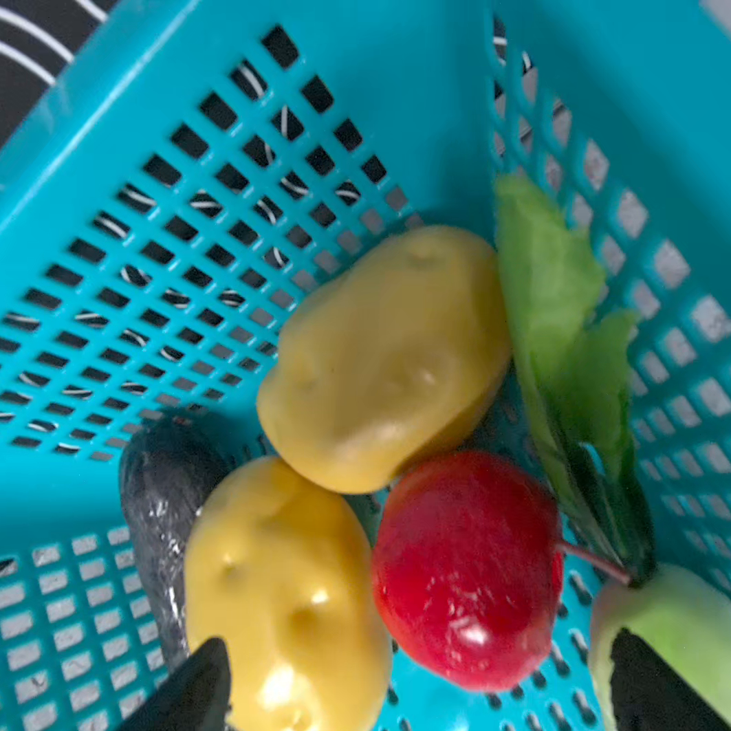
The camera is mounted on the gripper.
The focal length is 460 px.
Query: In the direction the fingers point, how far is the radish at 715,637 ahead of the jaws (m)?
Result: 0.01 metres
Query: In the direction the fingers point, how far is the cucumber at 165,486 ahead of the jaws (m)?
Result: 0.08 metres
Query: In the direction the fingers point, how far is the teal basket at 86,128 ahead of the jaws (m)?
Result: 0.06 metres
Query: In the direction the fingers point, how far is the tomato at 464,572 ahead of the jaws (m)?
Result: 0.02 metres
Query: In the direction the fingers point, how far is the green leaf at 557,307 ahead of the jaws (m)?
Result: 0.03 metres
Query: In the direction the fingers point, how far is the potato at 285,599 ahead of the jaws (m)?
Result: 0.04 metres
